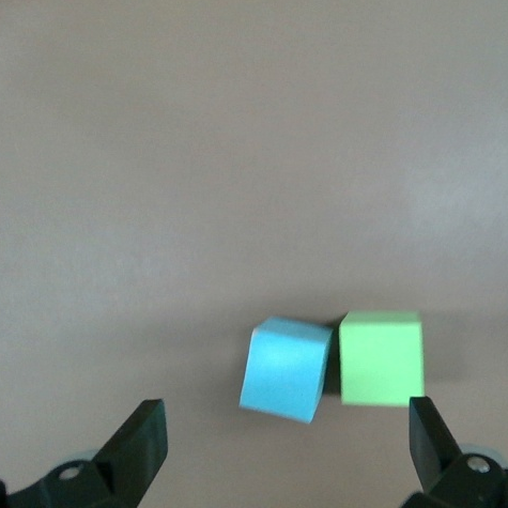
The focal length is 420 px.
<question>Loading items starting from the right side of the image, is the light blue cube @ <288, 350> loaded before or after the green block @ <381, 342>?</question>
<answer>after</answer>
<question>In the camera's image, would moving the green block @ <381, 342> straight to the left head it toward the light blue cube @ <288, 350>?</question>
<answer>yes</answer>
